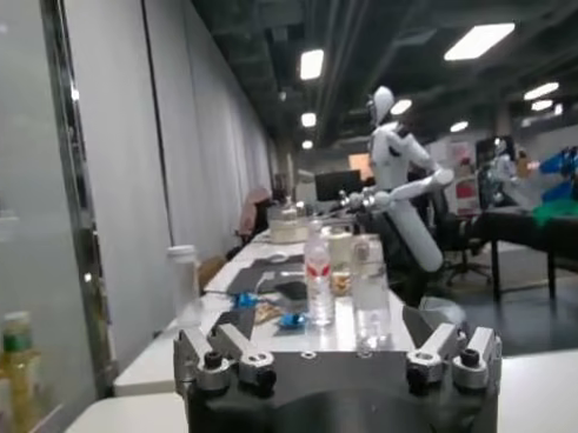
Between the spot at pixel [545, 270] and the spot at pixel [240, 279], what's the distance, in metres?
3.53 meters
Between the spot at pixel [115, 295] and the spot at pixel [486, 182], what's the distance, in metres?
5.34 meters
Between the spot at pixel [539, 397] and the spot at pixel [320, 86], what's the distance, in metres?
7.17 meters
Which one is closer to the lens, the spot at pixel [283, 161] or the spot at pixel [240, 279], in this image?
the spot at pixel [240, 279]
